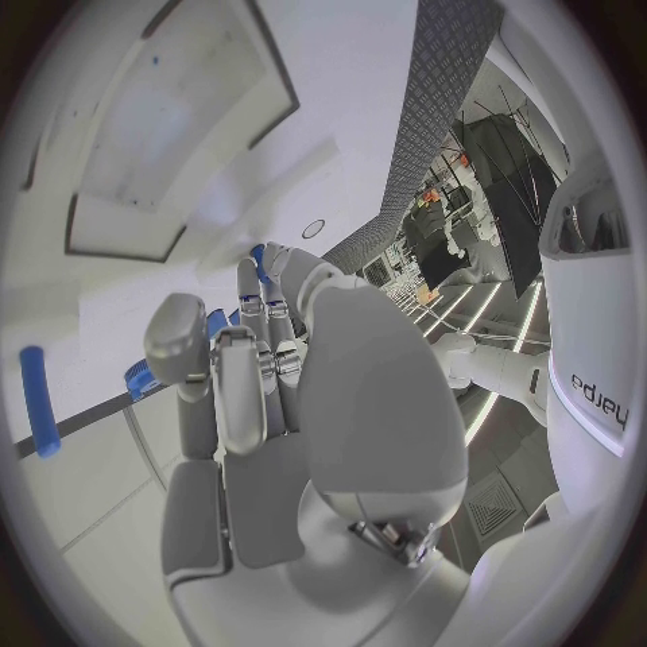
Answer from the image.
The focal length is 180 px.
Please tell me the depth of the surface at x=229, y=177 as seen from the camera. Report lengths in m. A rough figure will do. 0.06 meters
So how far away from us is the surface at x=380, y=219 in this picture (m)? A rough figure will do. 0.26 meters
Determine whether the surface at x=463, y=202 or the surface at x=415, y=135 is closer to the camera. the surface at x=415, y=135
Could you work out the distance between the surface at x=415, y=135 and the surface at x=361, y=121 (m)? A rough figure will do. 0.07 meters
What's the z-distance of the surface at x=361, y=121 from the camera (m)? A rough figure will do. 0.07 meters
